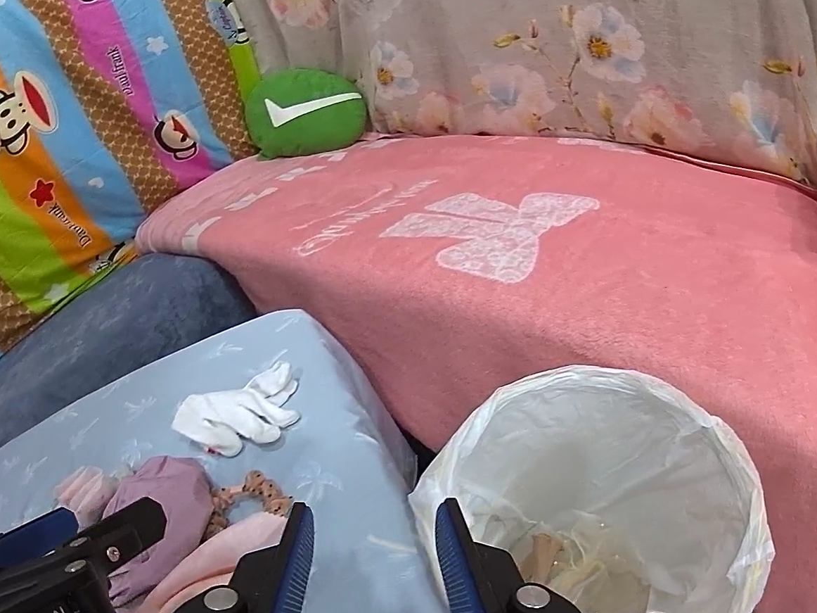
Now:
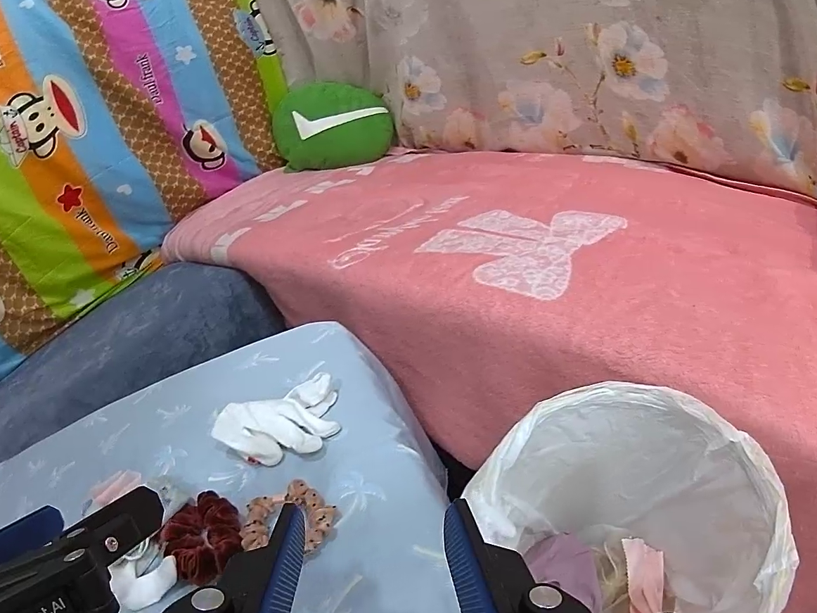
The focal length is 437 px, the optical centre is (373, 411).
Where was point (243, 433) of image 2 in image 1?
[204, 425]
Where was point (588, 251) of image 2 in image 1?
[557, 233]
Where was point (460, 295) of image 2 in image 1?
[423, 279]
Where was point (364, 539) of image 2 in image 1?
[320, 529]
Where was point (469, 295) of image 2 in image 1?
[431, 279]
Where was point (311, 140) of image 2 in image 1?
[283, 127]
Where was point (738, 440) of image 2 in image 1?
[711, 426]
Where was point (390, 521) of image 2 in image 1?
[346, 511]
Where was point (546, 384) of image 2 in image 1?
[510, 369]
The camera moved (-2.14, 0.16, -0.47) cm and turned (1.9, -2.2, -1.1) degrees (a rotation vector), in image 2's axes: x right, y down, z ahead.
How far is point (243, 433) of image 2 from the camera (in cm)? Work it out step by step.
Same point in image 1: (204, 425)
Lens distortion: too large to triangulate
Depth ≈ 38.2 cm
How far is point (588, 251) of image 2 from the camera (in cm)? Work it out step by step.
Same point in image 1: (557, 233)
Lens distortion: too large to triangulate
Depth ≈ 45.3 cm
